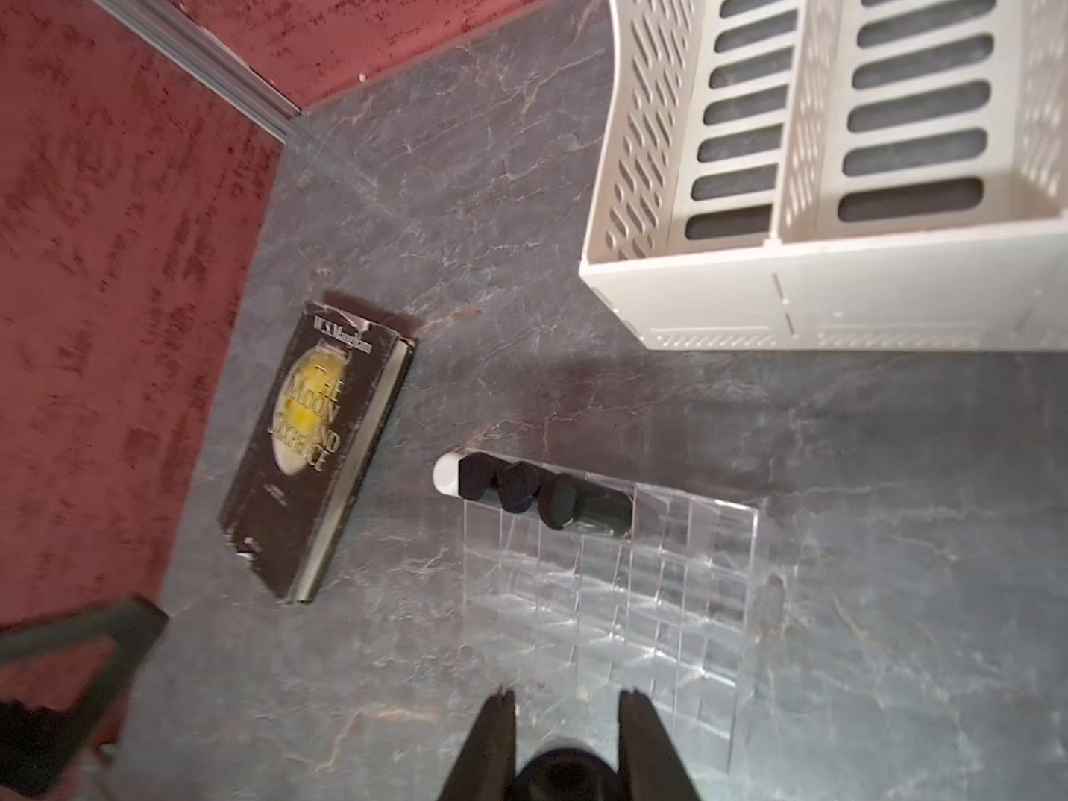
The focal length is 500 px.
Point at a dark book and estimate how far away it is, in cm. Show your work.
Position in the image: (343, 365)
Endpoints: (258, 575), (362, 319)
Apparent size = √((362 − 258)² + (575 − 319)²) = 276 px
Real size ≈ 21.4 cm
Distance from the camera = focal length × real size ÷ apparent size = 500 × 21.4 ÷ 276 = 38.8 cm
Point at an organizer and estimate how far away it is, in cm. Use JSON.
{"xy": [592, 617], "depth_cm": 28.1}
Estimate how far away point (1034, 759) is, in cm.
18.4
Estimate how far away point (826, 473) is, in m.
0.238
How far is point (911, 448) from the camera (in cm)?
22.3
